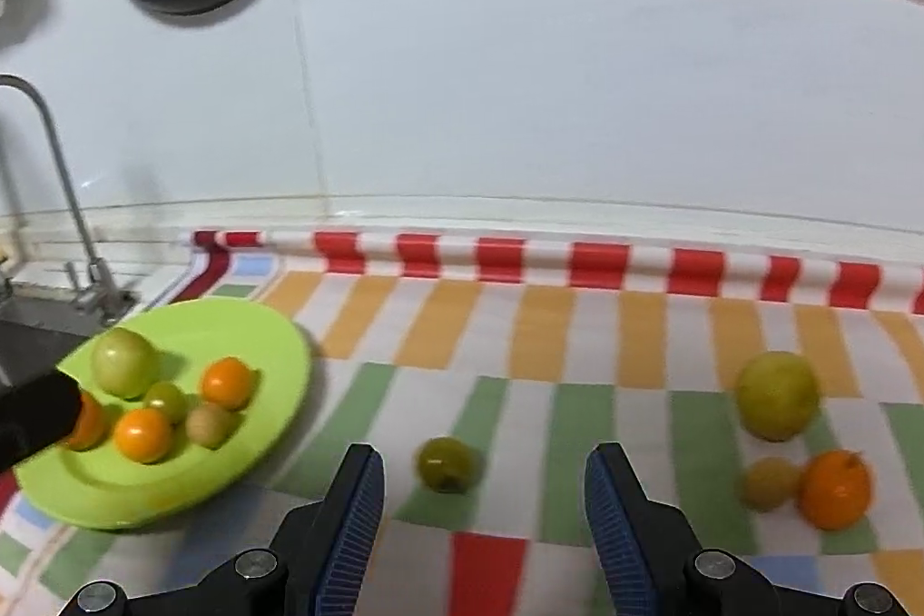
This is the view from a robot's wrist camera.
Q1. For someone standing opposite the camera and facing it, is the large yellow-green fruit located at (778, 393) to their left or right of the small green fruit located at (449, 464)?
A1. left

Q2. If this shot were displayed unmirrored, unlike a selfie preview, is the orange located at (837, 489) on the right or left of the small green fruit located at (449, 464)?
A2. right

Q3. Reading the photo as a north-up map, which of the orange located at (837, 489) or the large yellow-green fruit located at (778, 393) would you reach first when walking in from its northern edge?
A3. the large yellow-green fruit

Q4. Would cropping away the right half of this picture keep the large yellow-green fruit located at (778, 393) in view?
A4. no

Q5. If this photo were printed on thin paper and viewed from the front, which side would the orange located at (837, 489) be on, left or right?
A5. right

